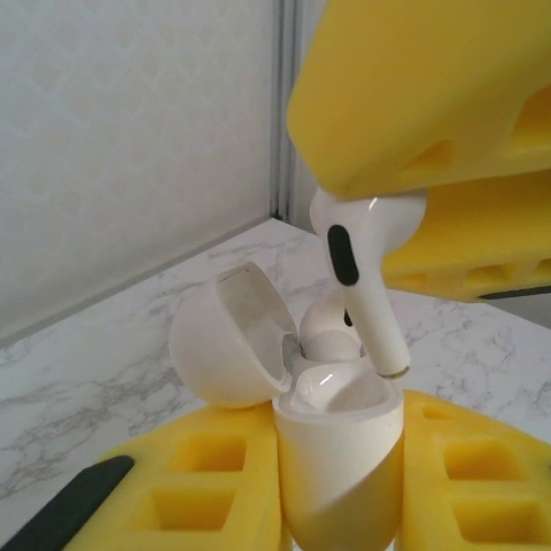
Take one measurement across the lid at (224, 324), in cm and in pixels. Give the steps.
Real span ≈ 2.0 cm
Endpoints: (204, 283), (262, 401)
Span in pixels = sqrt((262 - 204)^2 + (401 - 283)^2) = 131 px
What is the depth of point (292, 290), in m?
0.63
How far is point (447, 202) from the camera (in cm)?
7.8
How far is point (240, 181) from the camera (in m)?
0.77
